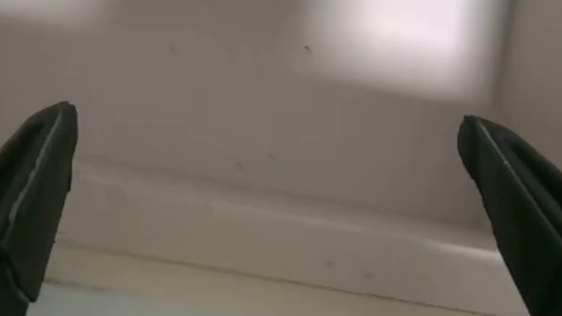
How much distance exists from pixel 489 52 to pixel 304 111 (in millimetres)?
103

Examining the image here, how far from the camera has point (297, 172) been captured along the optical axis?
10.48 inches

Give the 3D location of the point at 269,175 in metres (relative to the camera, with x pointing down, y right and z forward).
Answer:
(0.009, -0.007, 0.264)

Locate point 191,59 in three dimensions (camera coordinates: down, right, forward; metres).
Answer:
(-0.051, -0.047, 0.257)

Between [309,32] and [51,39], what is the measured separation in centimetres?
13.4

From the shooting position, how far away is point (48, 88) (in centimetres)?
24.7

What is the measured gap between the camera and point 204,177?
259mm

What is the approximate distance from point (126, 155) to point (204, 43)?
0.07m

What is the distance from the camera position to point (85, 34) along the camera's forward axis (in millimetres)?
248

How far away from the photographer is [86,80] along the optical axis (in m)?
0.25

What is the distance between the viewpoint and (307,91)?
265mm

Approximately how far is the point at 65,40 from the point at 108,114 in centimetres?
4.4

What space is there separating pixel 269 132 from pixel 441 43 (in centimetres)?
10.3

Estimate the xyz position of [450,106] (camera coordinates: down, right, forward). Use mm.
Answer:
(-27, 89, 273)

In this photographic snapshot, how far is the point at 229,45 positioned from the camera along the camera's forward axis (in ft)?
0.85

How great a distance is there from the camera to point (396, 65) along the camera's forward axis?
270 mm

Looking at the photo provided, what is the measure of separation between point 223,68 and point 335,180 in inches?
3.27

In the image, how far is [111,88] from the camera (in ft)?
0.83
